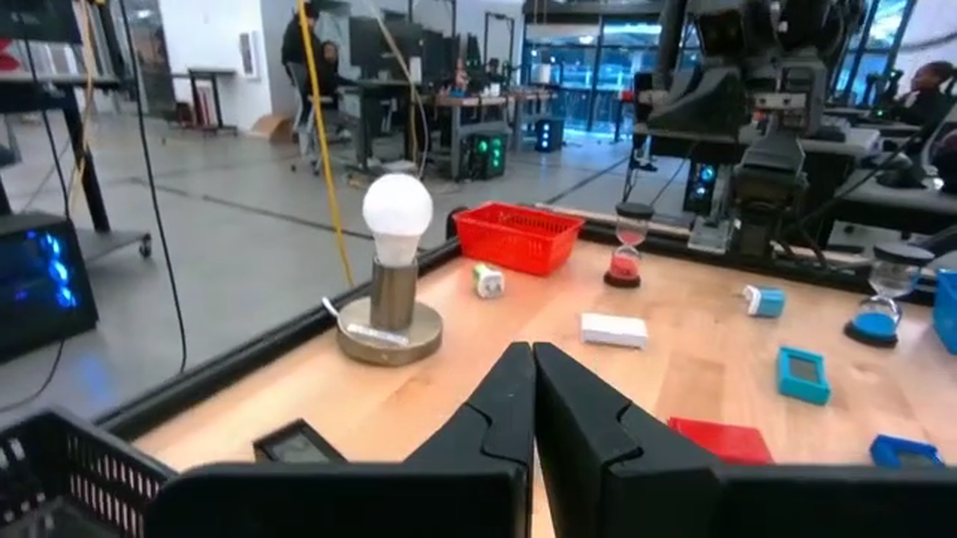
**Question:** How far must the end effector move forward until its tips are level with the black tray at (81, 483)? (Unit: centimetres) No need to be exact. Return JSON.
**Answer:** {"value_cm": 11}

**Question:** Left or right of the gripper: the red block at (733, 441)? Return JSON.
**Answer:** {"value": "right"}

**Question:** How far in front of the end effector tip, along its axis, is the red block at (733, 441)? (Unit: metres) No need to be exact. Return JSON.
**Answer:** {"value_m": 0.17}

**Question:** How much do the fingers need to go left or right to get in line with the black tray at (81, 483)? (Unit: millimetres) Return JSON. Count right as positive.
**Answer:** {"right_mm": -229}

